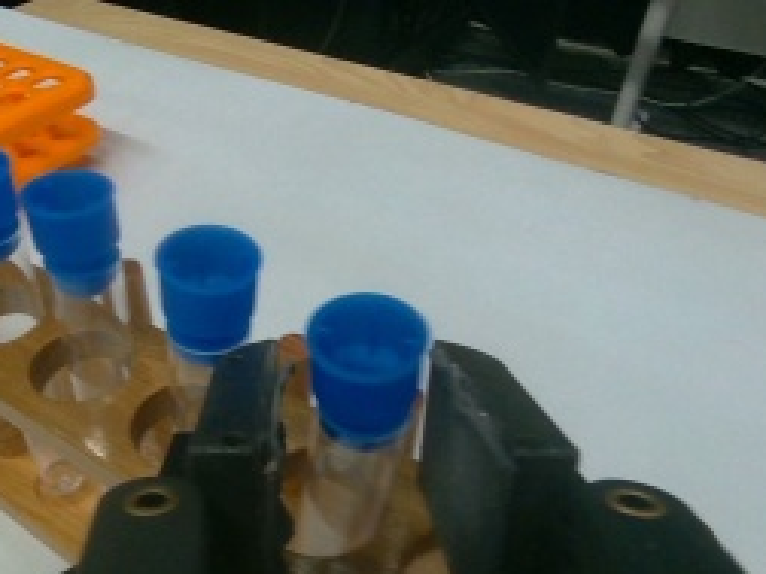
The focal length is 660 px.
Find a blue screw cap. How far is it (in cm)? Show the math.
Pixel: (68, 198)
Edges: (66, 170), (77, 291)
Apparent size = √((77 - 66)² + (291 - 170)²) = 121 px
True size ≈ 2.2 cm
Distance = focal length · true size / apparent size = 660 · 2.2 / 121 = 12.0 cm
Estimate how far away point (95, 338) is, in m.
0.133
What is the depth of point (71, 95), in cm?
33.2
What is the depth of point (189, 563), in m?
0.061
